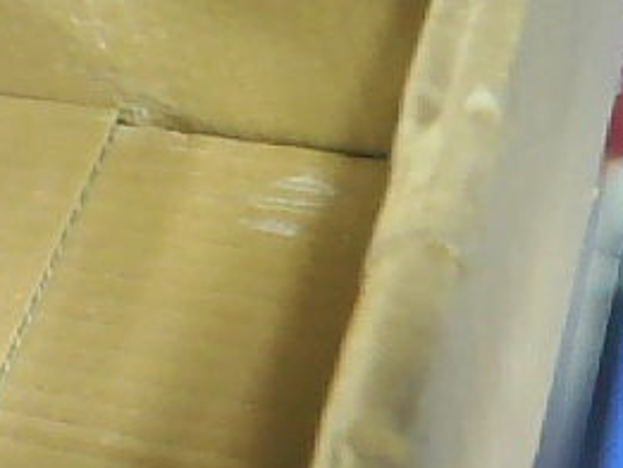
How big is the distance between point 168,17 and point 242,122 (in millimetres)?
43

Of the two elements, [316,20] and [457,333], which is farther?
[316,20]

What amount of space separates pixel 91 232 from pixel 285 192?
2.35 inches

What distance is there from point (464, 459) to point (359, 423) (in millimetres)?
41

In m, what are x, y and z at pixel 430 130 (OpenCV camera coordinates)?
(0.012, -0.010, 0.120)

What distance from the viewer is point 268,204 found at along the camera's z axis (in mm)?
352

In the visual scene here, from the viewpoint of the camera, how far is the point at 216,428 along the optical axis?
1.033 ft

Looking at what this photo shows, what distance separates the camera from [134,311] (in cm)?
34.1

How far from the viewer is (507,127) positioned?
12.6 cm

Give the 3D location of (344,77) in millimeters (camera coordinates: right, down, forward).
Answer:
(9, -43, 329)

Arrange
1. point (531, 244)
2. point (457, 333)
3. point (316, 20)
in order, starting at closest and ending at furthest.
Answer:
1. point (457, 333)
2. point (531, 244)
3. point (316, 20)

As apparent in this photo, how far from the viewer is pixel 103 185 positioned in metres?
0.364

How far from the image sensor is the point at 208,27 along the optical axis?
1.070 feet

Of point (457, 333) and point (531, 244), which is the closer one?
point (457, 333)

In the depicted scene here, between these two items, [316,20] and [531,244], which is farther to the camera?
[316,20]

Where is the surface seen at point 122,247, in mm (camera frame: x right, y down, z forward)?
(-56, 4, 352)

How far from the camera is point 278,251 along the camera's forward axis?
1.134 ft

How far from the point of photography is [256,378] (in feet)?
1.065

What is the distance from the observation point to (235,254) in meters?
0.347

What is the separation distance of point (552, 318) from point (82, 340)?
15.3cm

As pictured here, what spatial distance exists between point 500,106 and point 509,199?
16 millimetres

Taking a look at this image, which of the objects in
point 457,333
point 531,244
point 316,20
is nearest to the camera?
point 457,333

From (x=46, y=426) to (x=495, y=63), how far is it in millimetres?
227
